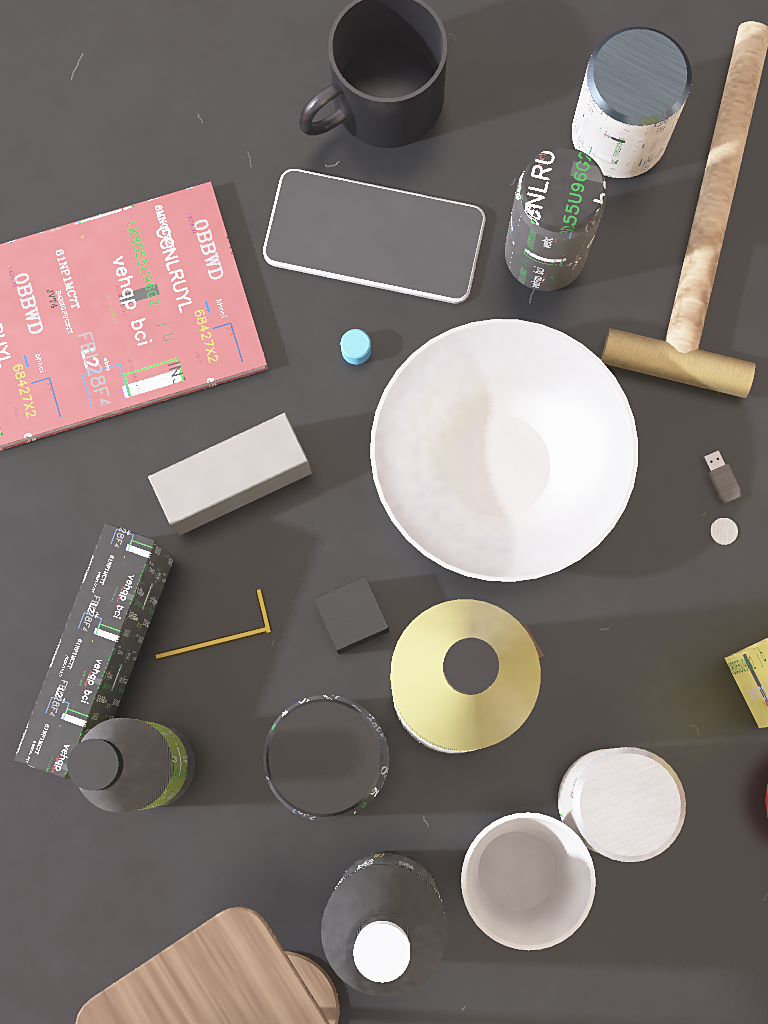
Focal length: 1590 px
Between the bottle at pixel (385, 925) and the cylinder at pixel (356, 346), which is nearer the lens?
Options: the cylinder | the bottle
the bottle

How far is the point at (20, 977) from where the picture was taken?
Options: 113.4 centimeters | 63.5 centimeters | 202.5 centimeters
113.4 centimeters

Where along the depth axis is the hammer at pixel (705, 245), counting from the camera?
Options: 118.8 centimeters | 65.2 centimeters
118.8 centimeters

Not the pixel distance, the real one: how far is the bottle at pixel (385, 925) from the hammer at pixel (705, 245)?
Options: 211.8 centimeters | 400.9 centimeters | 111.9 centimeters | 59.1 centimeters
59.1 centimeters

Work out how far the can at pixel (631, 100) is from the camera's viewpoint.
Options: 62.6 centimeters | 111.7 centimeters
111.7 centimeters

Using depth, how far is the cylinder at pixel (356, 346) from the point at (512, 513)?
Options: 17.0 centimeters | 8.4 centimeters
17.0 centimeters

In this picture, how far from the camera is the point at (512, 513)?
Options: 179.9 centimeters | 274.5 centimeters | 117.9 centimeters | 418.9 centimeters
117.9 centimeters

